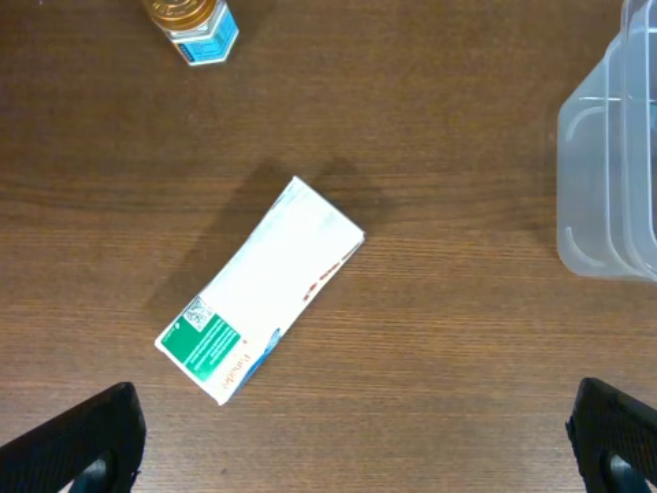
[request] Determine if the end effector, advanced 10 inches along its pointing direction, would still be short of the small labelled jar. Write 1 for yes and 0 for no.
[reply] 0
[request] Vertical offset of the small labelled jar w.r.t. gripper axis, gripper frame. Answer in inches.
[reply] That's 3.0 inches up, gripper frame.
[request] right of the claw: the small labelled jar? Write 1 for yes and 0 for no.
[reply] 0
